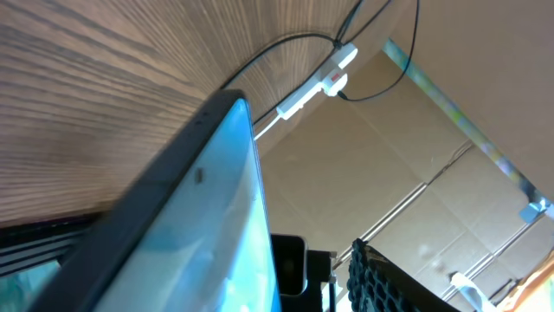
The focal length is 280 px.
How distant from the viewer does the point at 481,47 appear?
66.1 centimetres

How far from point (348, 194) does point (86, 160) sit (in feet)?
2.68

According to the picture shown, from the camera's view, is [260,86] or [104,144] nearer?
[104,144]

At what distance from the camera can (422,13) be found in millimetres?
727

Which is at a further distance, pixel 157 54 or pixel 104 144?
pixel 104 144

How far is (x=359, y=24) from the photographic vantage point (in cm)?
53.6

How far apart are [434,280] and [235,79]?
3.120ft

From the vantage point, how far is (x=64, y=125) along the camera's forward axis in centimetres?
19.8

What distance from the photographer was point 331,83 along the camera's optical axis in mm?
551

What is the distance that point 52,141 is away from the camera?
202 mm

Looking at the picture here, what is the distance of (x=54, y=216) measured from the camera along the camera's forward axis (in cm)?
28.5

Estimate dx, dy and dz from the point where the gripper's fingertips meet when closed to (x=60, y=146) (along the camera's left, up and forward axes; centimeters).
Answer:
(16.4, 4.2, 11.6)

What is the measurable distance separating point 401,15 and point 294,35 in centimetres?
55.7

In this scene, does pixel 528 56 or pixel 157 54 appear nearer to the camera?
pixel 157 54

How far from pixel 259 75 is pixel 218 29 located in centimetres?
14.5

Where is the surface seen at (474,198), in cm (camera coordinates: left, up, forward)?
(-64.4, -13.6, 91.2)

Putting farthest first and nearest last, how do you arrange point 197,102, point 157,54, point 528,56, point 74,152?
point 528,56
point 197,102
point 74,152
point 157,54

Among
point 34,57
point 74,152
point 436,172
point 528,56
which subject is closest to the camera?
point 34,57

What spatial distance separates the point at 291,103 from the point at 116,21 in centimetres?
43.3

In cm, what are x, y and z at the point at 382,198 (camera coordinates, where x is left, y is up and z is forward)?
(-34.8, -14.2, 93.9)

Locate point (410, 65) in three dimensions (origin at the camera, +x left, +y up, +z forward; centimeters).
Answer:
(-45.2, 30.9, 95.1)

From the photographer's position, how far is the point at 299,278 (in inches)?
7.90

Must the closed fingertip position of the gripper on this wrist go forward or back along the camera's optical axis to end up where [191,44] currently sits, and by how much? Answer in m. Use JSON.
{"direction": "forward", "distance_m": 0.134}

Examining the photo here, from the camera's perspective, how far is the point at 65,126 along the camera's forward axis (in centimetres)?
20.0

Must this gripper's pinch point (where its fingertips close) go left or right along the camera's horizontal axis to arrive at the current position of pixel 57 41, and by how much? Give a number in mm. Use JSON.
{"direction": "left", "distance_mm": 117}

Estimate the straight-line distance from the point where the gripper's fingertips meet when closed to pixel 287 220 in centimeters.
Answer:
88.1

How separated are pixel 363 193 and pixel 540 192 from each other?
1.788 ft
